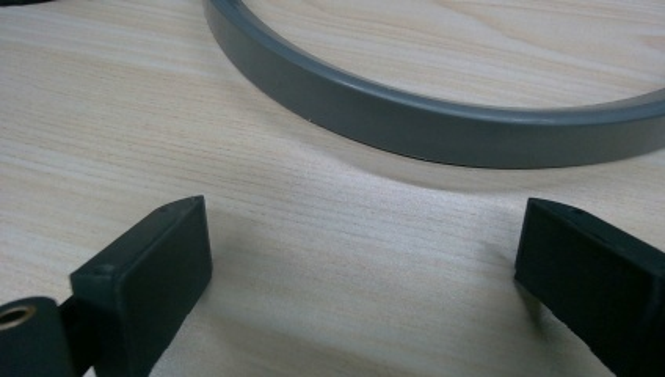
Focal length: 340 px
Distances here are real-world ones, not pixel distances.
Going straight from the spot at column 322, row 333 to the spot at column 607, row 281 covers 64mm.
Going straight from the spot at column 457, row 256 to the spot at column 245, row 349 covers 65mm.
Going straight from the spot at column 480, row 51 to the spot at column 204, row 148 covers 117mm.
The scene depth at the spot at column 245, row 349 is 89mm.
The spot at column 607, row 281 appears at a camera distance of 62mm.
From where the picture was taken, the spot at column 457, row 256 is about 101mm away.
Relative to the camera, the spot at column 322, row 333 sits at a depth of 91mm.
